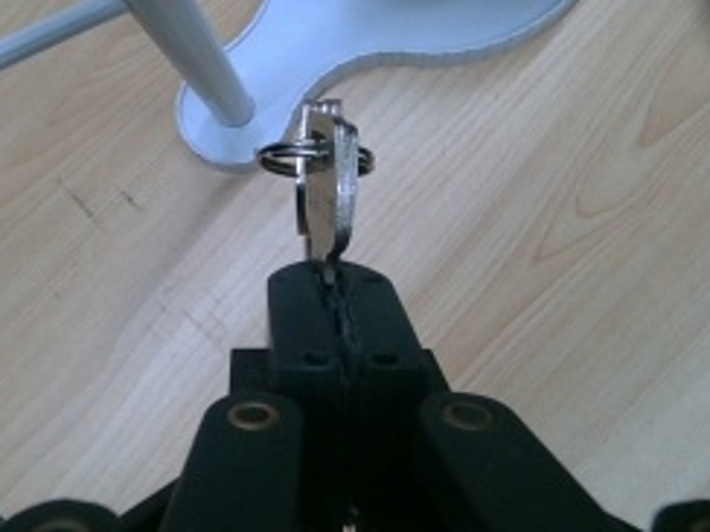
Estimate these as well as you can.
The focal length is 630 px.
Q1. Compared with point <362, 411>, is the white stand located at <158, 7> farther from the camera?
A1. yes

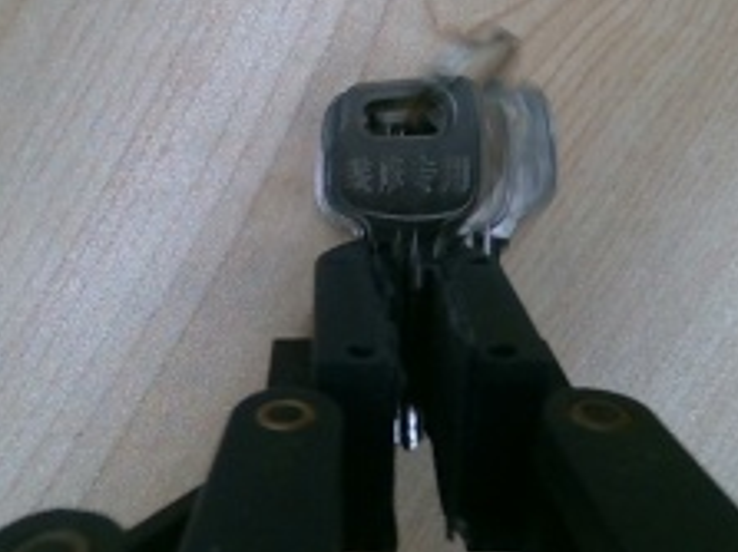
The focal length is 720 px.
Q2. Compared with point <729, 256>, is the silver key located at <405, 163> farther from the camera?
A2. no

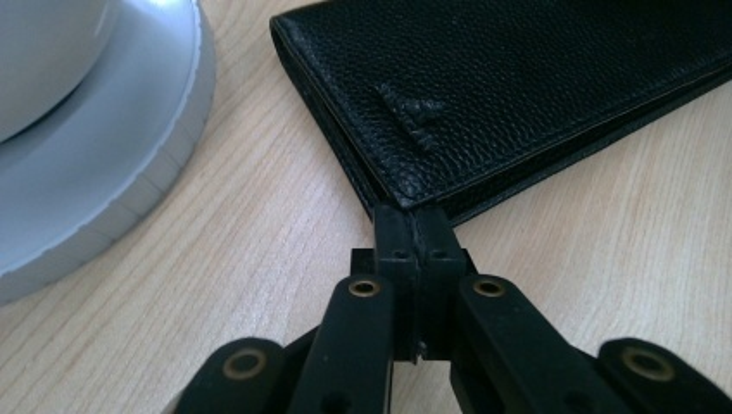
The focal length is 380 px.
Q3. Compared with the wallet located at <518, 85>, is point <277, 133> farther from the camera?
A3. yes

